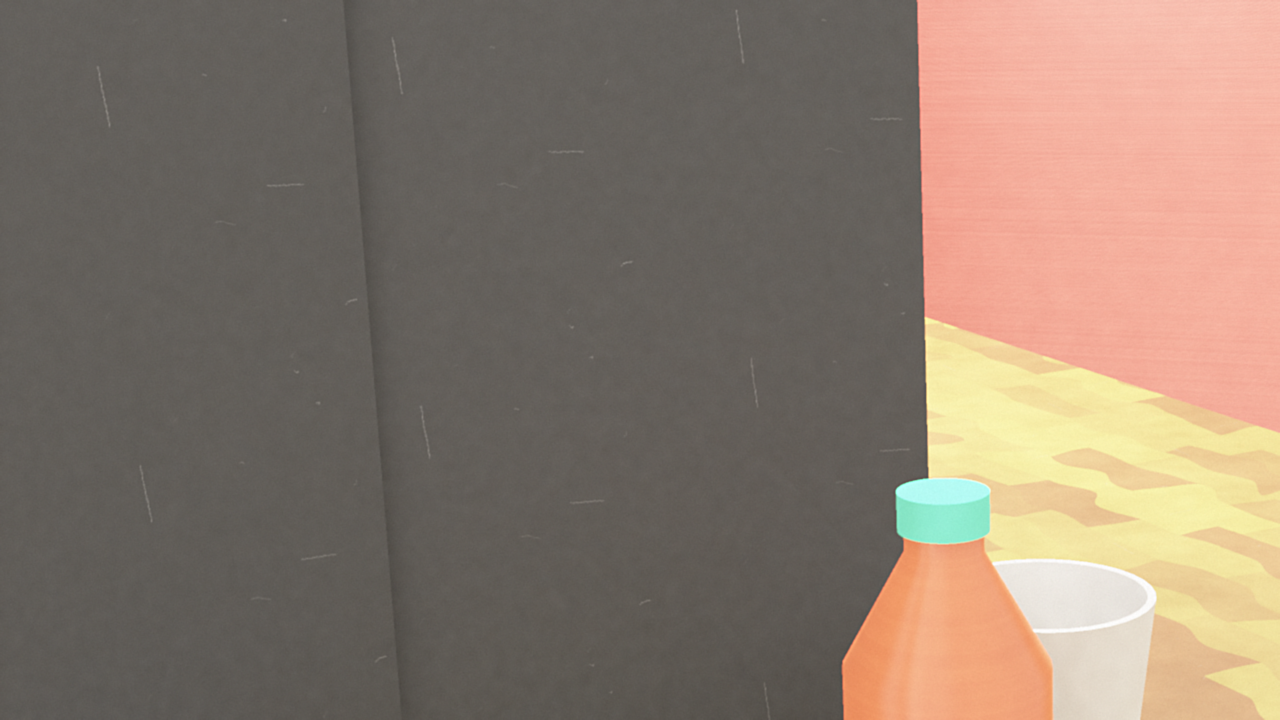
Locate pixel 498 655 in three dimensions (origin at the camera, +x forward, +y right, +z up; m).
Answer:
(0.795, -0.052, -0.109)

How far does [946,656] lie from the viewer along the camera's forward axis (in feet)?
2.217

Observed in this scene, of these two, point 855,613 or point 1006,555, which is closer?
point 855,613

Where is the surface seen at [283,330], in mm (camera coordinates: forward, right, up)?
(728, -121, 10)

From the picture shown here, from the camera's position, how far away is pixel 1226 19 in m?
3.753

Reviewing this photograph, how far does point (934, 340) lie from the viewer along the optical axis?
1.812 meters

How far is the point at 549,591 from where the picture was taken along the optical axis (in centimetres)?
79.8

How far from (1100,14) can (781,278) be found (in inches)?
125.46

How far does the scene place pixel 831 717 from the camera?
2.812ft

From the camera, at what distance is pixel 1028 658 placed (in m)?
0.685

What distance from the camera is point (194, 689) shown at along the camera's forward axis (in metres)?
0.728

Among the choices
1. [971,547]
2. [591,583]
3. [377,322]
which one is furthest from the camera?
[591,583]

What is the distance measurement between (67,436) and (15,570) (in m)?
0.046

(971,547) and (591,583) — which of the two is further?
(591,583)

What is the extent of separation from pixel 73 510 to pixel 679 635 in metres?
0.244

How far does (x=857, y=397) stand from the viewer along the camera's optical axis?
2.739ft

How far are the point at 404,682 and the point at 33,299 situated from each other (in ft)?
0.666

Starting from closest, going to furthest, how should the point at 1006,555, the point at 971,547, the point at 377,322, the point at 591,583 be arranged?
the point at 971,547
the point at 377,322
the point at 591,583
the point at 1006,555

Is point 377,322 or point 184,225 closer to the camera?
point 184,225

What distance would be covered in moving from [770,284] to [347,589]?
19.5cm

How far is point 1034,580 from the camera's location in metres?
0.890

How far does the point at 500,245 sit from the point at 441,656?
6.01 inches

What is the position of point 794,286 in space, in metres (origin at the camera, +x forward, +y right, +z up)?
(0.815, 0.059, 0.028)
